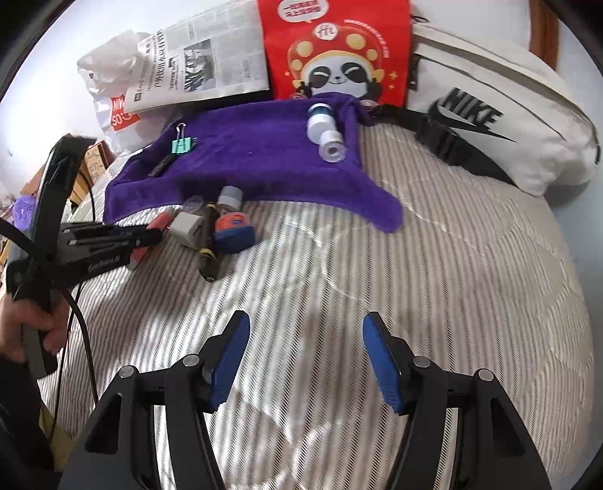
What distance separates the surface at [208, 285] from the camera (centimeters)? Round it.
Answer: about 18 centimeters
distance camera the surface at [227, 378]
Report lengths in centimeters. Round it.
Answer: about 7 centimeters
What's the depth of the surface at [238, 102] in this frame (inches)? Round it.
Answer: about 13 inches
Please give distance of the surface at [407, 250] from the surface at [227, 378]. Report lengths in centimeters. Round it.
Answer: about 17 centimeters
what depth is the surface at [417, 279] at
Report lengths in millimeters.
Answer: about 168 millimeters
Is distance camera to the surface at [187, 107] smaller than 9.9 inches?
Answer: no
